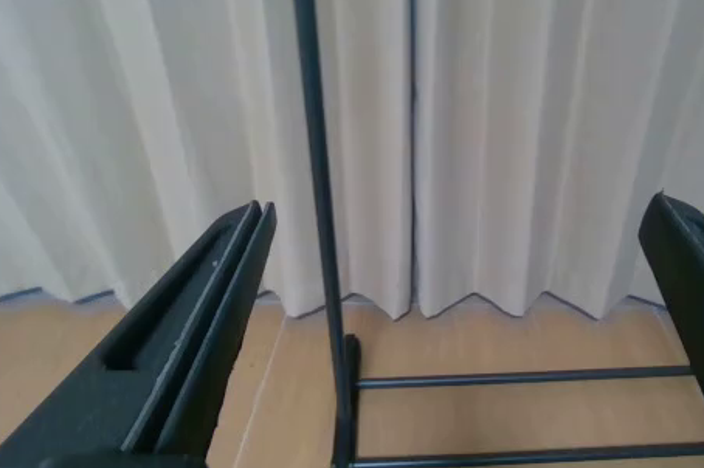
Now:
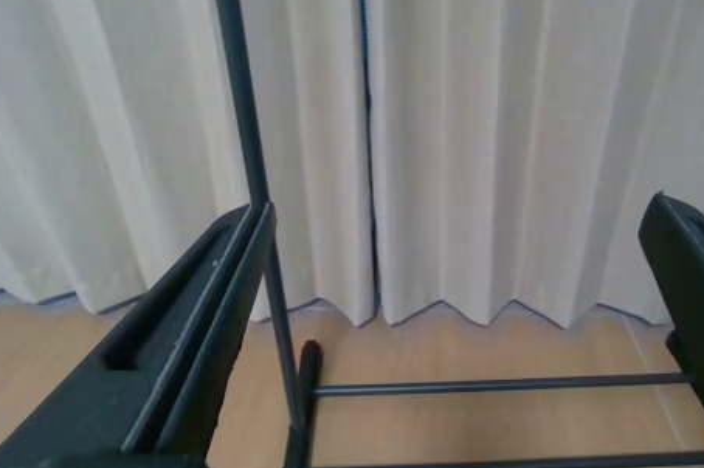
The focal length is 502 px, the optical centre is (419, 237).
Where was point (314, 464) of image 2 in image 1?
[360, 453]
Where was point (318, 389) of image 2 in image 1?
[360, 382]
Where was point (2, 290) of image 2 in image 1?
[39, 289]
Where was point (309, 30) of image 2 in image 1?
[356, 28]
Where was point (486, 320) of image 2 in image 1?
[520, 311]
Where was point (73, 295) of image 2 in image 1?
[111, 293]
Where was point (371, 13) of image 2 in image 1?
[420, 11]
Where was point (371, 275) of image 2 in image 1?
[408, 269]
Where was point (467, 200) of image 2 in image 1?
[505, 195]
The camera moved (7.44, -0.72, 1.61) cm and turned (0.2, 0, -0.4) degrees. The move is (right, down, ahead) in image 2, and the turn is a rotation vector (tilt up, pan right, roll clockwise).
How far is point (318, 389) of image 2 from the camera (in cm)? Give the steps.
In image 1: (360, 382)
Lens distortion: small
Without the rotation = (360, 382) rotated by (-0.2, 0, 0.4) degrees = (359, 383)
Parallax in x = 359 - 318 = 41 px
Pixels from centre = 359 - 419 = -60 px
Depth = (focal length × move right - pixels from centre × move ahead) / parallax = (502 × 7.44 - (-60) × 1.61) / 41 = (3734.88 - (-96.6)) / 41 = 3831.48 / 41 = 93.5 cm
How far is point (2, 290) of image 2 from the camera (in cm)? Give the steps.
In image 1: (39, 289)
Lens distortion: too large to triangulate
Estimated depth ≈ 116.5 cm
